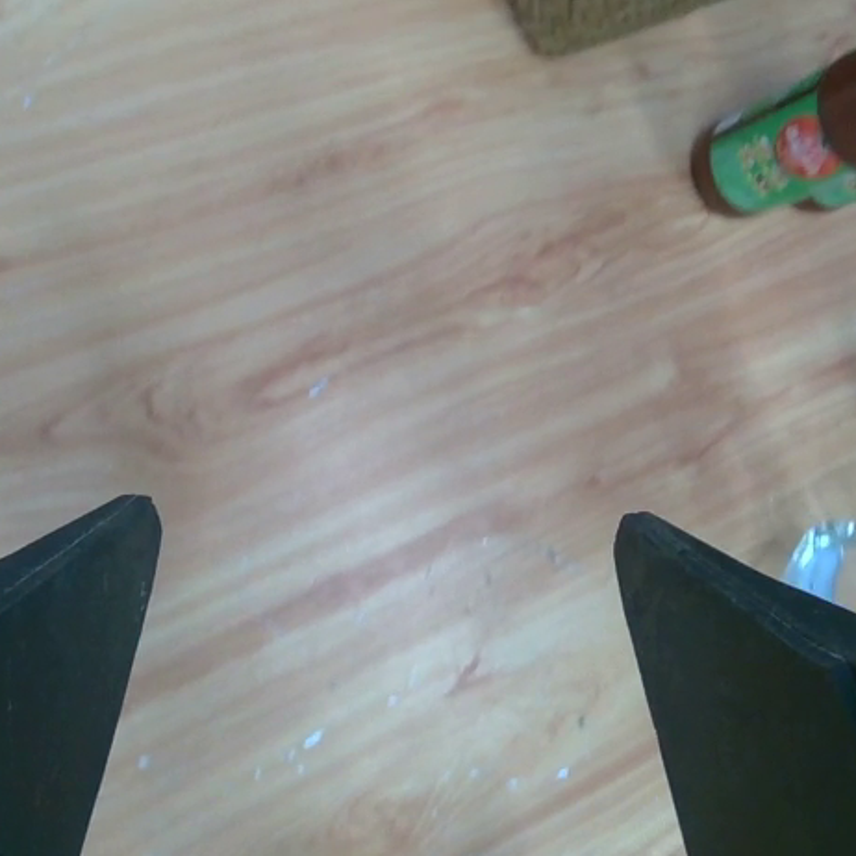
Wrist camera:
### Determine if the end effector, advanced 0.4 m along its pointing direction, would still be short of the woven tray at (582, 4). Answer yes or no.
no

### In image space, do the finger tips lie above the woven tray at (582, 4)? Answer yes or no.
no

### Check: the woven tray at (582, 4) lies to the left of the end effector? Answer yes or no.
no

